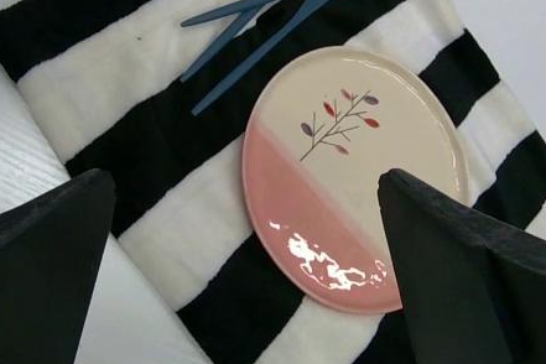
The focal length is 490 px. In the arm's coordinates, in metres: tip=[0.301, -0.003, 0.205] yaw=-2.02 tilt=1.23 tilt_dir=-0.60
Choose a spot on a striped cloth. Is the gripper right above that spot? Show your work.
Striped cloth: pixel (151, 158)
Going straight down, the gripper lands at: (143, 235)
Error right in the image ≈ 0.001 m
Error up in the image ≈ 0.051 m
Image right, in the arm's axes = (cos(yaw), sin(yaw)) = (cos(-2.02), sin(-2.02)) = (-0.434, -0.901)
Image up, in the arm's axes = (-sin(yaw), cos(yaw)) = (0.901, -0.434)
Move = error right · image right + error up · image up = 0.001 · (-0.434, -0.901) + 0.051 · (0.901, -0.434) = (0.046, -0.023) m
Target = tip + move = (0.301, -0.003) + (0.046, -0.023) = (0.347, -0.026) m
Length of the move = √(0.046² + (-0.023)²) = 0.051 m
Lined up (within 0.02 m)? 0.051 ≥ 0.02, so no
